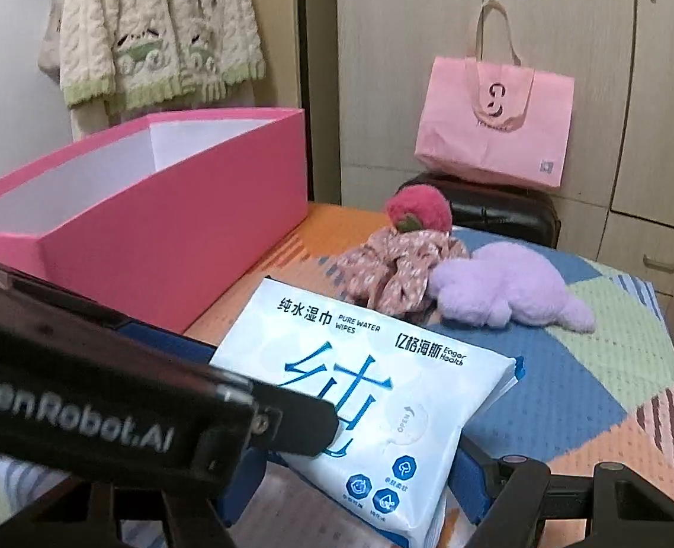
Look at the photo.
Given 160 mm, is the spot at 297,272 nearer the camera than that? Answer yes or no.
No
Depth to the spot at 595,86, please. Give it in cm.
Approximately 81.0 cm.
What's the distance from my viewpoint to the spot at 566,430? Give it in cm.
About 20.1 cm from the camera.
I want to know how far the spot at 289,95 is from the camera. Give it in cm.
Its depth is about 123.8 cm.
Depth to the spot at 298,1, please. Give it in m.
0.772 m from the camera.
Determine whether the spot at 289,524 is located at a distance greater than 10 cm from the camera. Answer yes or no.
Yes
